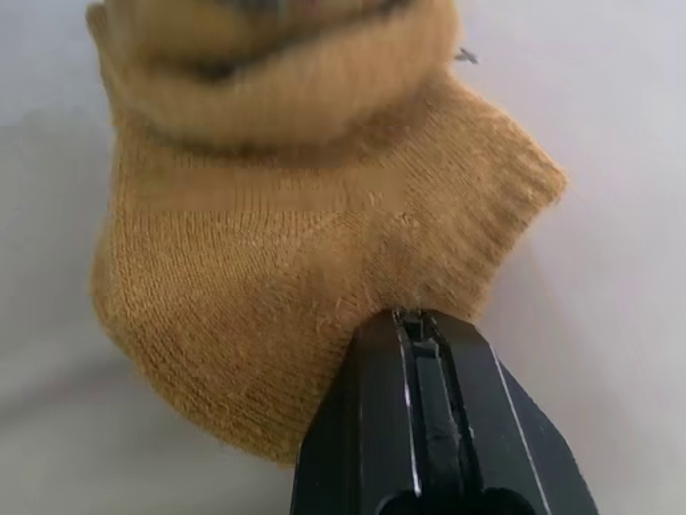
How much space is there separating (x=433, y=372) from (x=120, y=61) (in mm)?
79

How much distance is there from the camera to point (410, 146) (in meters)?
0.108

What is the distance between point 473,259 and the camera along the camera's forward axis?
99mm

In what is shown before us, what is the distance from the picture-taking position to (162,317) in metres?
0.084

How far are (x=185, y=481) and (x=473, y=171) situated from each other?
77 millimetres

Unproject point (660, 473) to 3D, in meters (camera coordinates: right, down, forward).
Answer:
(0.059, 0.040, 0.093)

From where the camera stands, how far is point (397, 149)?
0.353 ft

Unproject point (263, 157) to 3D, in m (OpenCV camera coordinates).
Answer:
(-0.016, -0.020, 0.104)

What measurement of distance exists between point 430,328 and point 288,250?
0.029m

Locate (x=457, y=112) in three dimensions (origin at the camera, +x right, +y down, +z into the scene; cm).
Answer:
(2.4, -3.1, 11.1)

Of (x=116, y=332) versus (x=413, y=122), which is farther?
(x=413, y=122)

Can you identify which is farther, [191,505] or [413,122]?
[413,122]

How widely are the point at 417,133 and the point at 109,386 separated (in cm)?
7.6

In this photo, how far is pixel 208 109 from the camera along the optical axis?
0.096 meters

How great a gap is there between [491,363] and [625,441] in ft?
0.140

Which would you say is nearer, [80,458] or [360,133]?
[80,458]

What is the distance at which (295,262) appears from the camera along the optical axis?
9.4 cm

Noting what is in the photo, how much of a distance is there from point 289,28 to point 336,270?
0.145 ft

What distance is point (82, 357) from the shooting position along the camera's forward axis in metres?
0.093

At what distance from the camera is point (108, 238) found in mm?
91

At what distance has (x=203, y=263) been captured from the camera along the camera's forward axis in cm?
9.1
